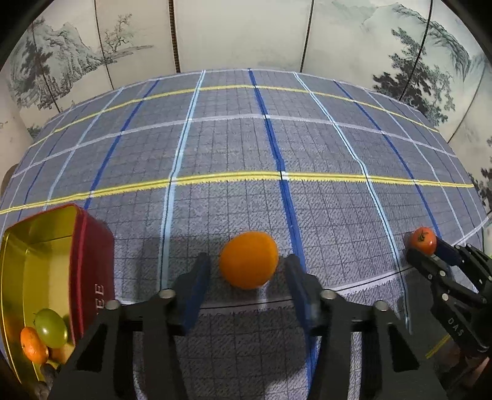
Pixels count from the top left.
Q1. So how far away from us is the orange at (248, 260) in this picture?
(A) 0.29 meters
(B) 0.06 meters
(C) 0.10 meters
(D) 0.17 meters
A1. C

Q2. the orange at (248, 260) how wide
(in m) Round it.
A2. 0.04 meters

